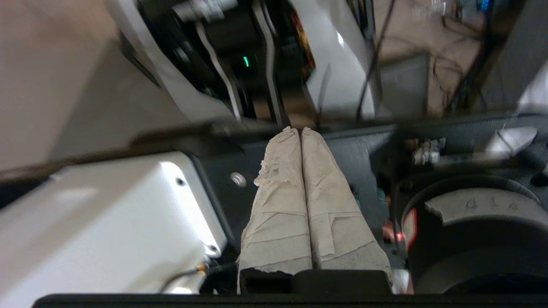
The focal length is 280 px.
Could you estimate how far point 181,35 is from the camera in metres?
0.61
